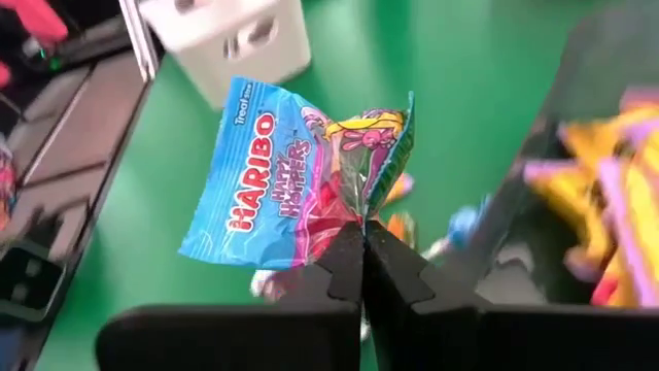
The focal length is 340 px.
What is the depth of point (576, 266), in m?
0.156
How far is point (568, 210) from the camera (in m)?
0.162
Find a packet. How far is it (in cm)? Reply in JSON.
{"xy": [307, 169], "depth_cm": 12.2}
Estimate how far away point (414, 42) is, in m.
0.348
